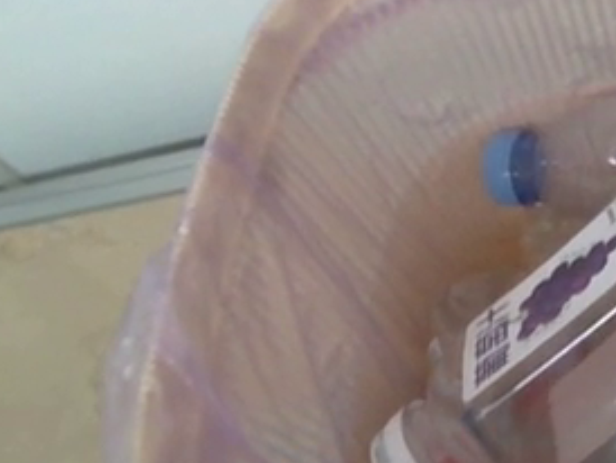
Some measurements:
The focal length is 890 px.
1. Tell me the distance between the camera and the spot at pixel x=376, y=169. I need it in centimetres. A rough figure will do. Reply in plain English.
As far as I can tell, the spot at pixel x=376, y=169 is 34 cm from the camera.
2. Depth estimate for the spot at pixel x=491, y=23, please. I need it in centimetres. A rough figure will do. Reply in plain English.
The distance from the camera to the spot at pixel x=491, y=23 comes out to 32 cm.
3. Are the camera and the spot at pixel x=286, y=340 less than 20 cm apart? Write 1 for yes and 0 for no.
0
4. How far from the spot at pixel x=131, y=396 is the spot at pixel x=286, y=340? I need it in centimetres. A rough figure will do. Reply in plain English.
In the real scene, the spot at pixel x=286, y=340 and the spot at pixel x=131, y=396 are separated by 7 cm, point to point.
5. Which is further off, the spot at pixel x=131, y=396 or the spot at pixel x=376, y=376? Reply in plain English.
Seen from the camera, of the spot at pixel x=131, y=396 and the spot at pixel x=376, y=376 the further one is the spot at pixel x=376, y=376.
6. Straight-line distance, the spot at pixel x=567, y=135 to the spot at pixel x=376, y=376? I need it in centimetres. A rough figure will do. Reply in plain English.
The segment joining the spot at pixel x=567, y=135 and the spot at pixel x=376, y=376 has a length of 13 cm.
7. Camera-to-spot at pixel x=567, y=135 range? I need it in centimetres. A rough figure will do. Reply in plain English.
The spot at pixel x=567, y=135 appears at a camera distance of 36 cm.
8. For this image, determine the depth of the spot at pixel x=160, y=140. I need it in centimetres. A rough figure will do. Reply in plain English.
The distance from the camera to the spot at pixel x=160, y=140 is 85 cm.
